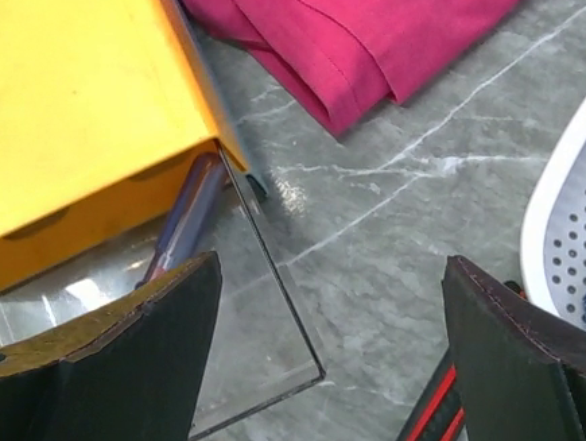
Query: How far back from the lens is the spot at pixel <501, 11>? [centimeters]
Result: roughly 35.7 centimeters
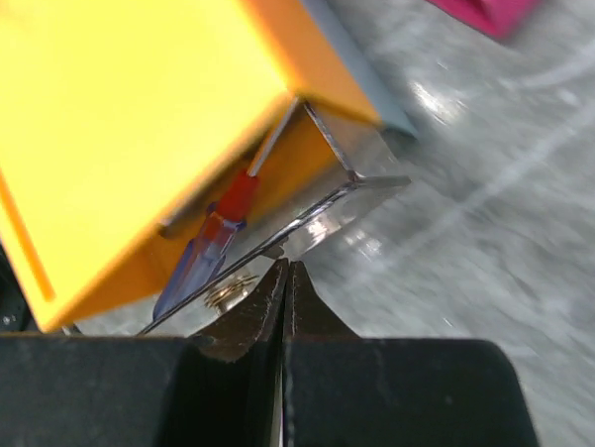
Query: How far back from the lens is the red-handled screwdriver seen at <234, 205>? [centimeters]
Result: roughly 18.0 centimeters
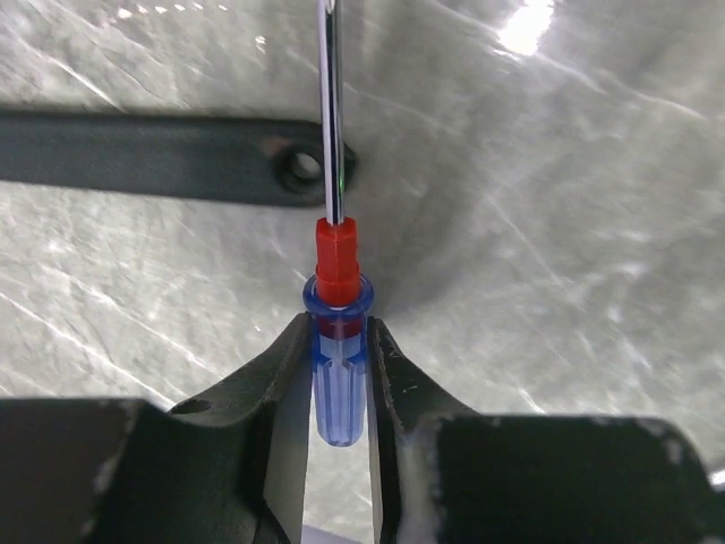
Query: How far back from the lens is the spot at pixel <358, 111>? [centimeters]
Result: roughly 10.9 centimeters
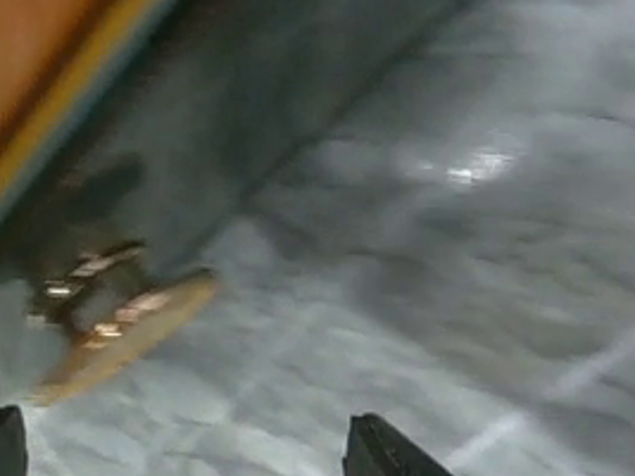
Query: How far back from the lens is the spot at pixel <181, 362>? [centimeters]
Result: roughly 20.8 centimeters
